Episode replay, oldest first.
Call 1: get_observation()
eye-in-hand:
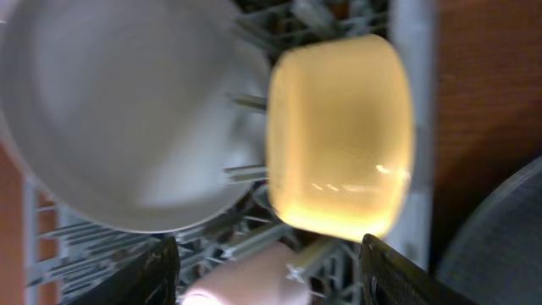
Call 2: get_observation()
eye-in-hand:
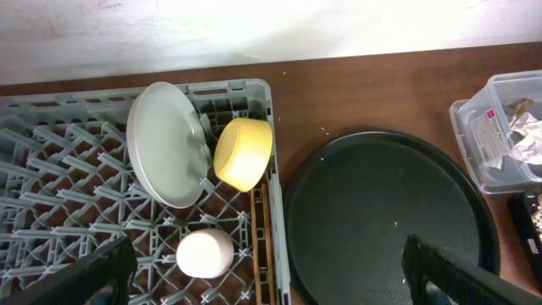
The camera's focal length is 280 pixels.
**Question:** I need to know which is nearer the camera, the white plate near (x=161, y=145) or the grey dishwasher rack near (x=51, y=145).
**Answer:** the white plate

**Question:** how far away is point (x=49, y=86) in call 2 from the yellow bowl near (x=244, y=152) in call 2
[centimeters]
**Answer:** 48.5 centimeters

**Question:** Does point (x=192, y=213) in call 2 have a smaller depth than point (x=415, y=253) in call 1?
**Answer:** no

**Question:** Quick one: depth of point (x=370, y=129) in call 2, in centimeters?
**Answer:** 52.4 centimeters

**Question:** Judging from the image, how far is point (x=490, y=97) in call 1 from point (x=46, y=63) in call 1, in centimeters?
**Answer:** 28.2 centimeters

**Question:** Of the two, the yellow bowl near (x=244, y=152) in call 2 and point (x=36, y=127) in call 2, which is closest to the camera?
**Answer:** the yellow bowl near (x=244, y=152) in call 2

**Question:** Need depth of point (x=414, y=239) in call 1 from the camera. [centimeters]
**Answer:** 16.3 centimeters

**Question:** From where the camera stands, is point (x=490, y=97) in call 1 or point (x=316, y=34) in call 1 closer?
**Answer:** point (x=490, y=97) in call 1

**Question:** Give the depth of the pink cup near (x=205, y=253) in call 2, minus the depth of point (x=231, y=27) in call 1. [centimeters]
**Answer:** 12.2 centimeters

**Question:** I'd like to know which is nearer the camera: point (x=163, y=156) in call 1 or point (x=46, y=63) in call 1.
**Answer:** point (x=46, y=63) in call 1

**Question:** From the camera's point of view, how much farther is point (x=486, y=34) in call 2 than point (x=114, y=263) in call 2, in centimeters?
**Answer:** 49.6 centimeters

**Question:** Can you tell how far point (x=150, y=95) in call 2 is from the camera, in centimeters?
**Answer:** 38.7 centimeters

